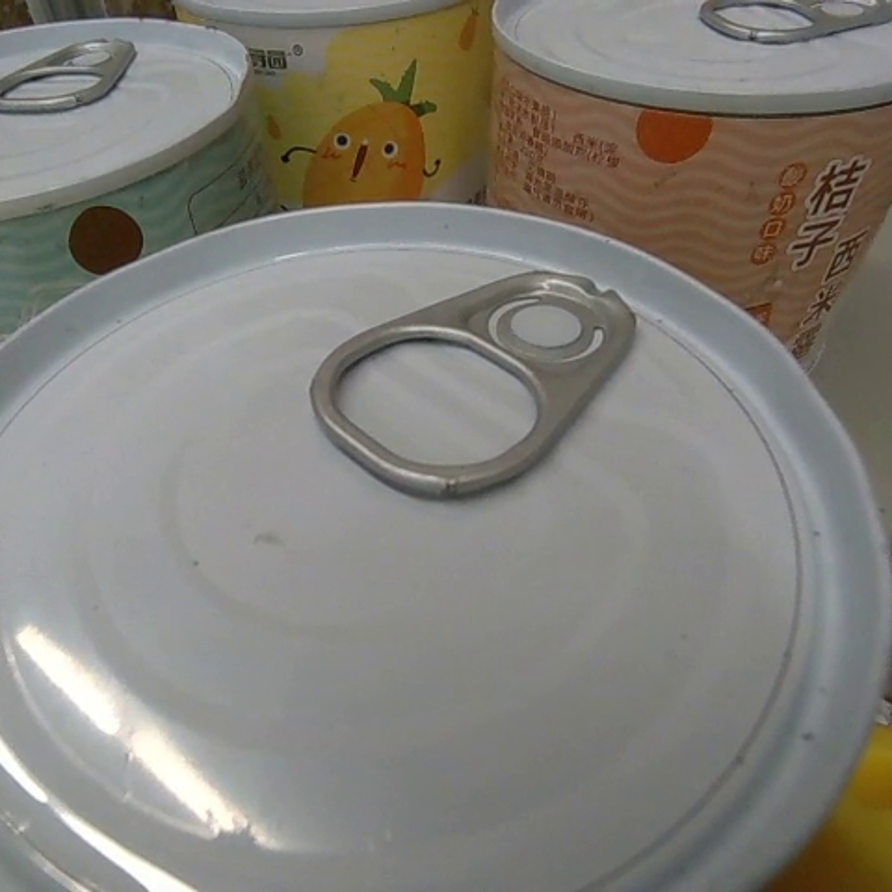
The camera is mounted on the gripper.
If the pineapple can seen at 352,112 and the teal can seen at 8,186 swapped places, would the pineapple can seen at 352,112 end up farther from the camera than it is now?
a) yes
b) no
b
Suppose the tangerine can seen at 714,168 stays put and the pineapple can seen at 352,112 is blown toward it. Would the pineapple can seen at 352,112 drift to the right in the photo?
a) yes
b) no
a
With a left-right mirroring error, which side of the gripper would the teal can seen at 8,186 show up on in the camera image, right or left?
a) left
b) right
b
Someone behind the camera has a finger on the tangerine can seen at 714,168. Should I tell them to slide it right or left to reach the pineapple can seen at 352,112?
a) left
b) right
a
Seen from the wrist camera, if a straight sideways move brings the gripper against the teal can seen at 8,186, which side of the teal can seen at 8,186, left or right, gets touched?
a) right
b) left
a
